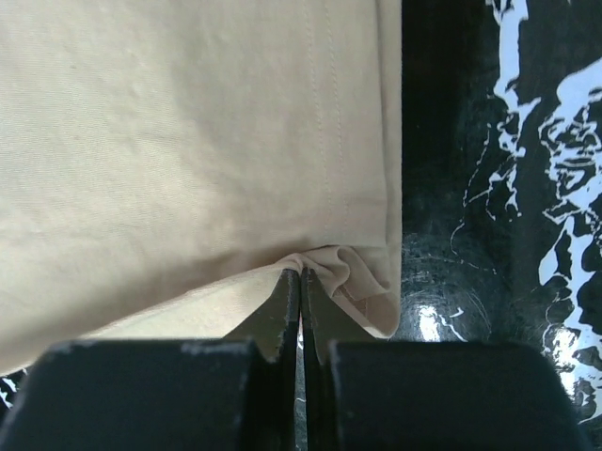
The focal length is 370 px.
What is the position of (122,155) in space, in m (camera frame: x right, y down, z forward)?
(-0.076, -0.031, 0.152)

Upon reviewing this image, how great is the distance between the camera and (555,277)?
144 millimetres

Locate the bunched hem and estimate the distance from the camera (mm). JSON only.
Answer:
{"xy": [353, 272], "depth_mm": 157}

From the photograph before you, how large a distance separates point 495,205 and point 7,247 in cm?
22.8

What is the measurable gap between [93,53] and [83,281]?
114 mm

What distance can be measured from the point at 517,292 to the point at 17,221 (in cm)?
23.1

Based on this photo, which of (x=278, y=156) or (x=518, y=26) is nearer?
(x=518, y=26)

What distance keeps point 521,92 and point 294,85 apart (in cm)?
7.4

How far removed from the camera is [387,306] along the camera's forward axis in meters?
0.162

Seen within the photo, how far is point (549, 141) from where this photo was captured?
121mm

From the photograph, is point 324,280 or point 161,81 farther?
point 324,280

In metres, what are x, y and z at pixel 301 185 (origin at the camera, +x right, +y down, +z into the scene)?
(-0.001, -0.017, 0.146)

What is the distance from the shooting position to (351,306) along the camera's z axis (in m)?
0.160

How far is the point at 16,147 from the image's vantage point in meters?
0.157

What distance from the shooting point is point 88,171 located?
158mm

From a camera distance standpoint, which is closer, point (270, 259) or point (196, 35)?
point (196, 35)

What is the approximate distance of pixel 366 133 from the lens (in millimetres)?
132

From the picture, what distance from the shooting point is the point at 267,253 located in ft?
0.534
